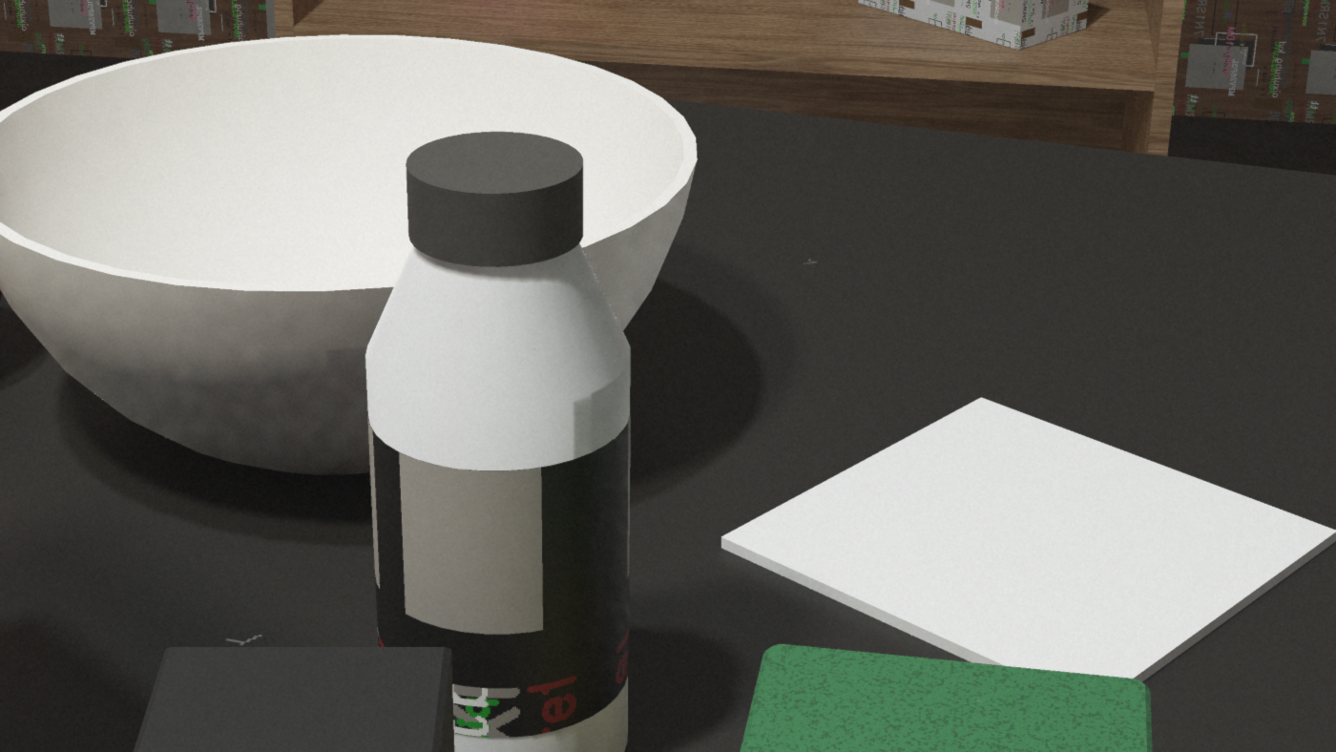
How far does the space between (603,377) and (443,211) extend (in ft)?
0.13

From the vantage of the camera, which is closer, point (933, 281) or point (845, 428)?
point (845, 428)

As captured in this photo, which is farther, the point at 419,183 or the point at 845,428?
the point at 845,428

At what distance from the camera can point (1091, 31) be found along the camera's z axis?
1623 mm

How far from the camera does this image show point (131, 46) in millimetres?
3823

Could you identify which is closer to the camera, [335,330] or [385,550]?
[385,550]

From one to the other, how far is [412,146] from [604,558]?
0.23m

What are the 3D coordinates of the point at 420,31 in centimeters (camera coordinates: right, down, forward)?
(-16.5, -23.0, 160.2)

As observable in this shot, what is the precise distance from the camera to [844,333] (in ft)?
2.04

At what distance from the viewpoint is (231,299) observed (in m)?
0.48

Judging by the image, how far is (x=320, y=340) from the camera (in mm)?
485

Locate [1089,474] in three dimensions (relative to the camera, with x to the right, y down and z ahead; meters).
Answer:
(0.096, 0.023, 0.548)

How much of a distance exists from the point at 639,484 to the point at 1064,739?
167 mm

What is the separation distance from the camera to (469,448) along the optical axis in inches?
15.88

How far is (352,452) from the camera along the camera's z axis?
52.0 centimetres

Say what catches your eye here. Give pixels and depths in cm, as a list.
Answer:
- bowl [288, 210]: 62.6 cm

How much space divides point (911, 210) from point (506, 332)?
32.1cm

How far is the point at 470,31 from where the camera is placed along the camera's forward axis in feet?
5.26
